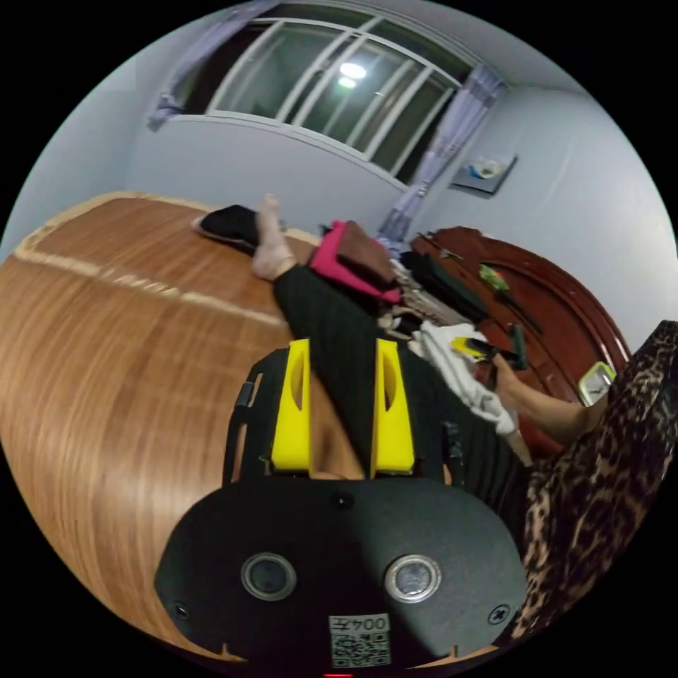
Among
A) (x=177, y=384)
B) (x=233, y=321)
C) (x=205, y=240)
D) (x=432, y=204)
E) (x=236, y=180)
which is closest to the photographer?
(x=177, y=384)

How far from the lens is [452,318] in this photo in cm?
58.9

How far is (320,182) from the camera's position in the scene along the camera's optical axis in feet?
4.493

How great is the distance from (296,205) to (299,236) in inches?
34.99

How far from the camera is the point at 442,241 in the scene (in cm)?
130.2

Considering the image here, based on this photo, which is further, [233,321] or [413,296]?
[413,296]

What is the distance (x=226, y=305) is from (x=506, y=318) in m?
1.029

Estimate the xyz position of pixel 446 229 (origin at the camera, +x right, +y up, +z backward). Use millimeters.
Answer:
(844, 947, -1327)

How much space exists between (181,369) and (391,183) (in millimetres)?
2092

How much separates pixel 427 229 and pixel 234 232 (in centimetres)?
169.6

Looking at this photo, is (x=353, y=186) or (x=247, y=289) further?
(x=353, y=186)

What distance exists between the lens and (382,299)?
579 millimetres

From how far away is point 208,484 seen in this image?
180mm

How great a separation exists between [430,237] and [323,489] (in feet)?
6.194

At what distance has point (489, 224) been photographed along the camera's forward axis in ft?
3.356

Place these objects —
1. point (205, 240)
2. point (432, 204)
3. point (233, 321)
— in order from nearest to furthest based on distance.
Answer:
point (233, 321)
point (205, 240)
point (432, 204)

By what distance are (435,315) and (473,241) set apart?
38.81 inches

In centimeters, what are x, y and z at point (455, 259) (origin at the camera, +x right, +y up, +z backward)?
(71.0, 54.9, -107.3)

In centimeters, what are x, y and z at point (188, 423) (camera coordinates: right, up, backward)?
(-21.7, -10.8, -21.6)

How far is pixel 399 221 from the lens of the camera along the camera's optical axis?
156.4cm

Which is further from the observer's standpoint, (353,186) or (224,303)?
(353,186)

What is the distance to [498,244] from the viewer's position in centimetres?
90.7

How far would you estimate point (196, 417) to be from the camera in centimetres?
22.9
